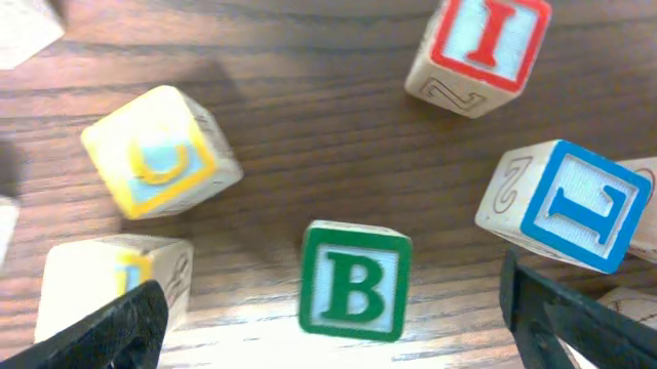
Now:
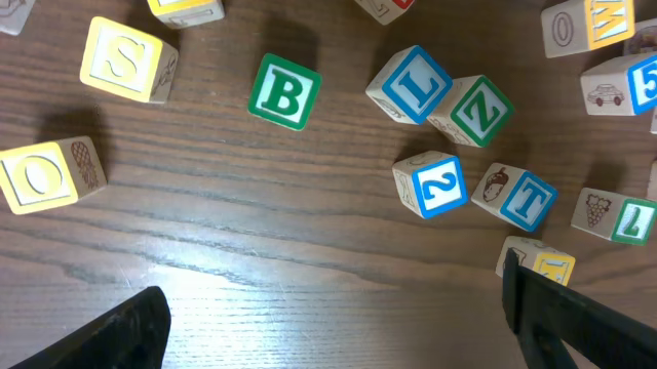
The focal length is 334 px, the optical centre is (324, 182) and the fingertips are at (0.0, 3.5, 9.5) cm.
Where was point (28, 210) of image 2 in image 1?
out of view
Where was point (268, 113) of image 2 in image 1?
[335, 328]
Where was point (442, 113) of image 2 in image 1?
[648, 235]
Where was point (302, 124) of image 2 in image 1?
[397, 332]
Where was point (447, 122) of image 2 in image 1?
[654, 248]
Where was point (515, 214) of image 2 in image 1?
out of view
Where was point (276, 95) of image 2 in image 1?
[342, 294]
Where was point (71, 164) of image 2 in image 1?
out of view
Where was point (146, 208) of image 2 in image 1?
out of view
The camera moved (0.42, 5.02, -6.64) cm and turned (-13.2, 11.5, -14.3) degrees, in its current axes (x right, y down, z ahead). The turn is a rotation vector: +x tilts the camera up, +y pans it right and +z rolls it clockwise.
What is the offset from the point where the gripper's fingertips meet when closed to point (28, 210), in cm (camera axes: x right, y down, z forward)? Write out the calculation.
In image 1: out of view, so can't triangulate
Depth by eye ≈ 15.5 cm
Right of the camera ≈ -13.9 cm
Down from the camera ≈ 1.3 cm
From the fingertips = (right, down, depth) - fingertips = (-13.9, 1.3, 15.5) - (0.0, 3.5, 9.5) = (-13.9, -2.2, 6.0) cm
Would closing now pinch that exact spot? no
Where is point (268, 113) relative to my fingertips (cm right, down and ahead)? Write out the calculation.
In image 1: (335, 328)
Lens distortion: small
Corrected for the turn = (335, 328) rotated by (13.2, -11.5, 14.3) degrees = (244, 236)
Disparity in y = 236 - 113 = 123 px
Pixels from centre = 236 - 182 = 54 px
Depth = (focal length × move down - pixels from centre × move ahead) / disparity = (334 × 5.02 - 54 × (-6.64)) / 123 = (1676.68 - (-358.56)) / 123 = 2035.24 / 123 = 16.5 cm
Right of the camera = (x - centre x) × depth / focal length = (268 - 324) × 16.5 / 334 = -2.8 cm
Down from the camera = (y - centre y) × depth / focal length = (113 - 182) × 16.5 / 334 = -3.4 cm
From the fingertips = (right, down, depth) - fingertips = (-2.8, -3.4, 16.5) - (0.0, 3.5, 9.5) = (-2.8, -6.9, 7.0) cm
Would closing now pinch that exact spot? no
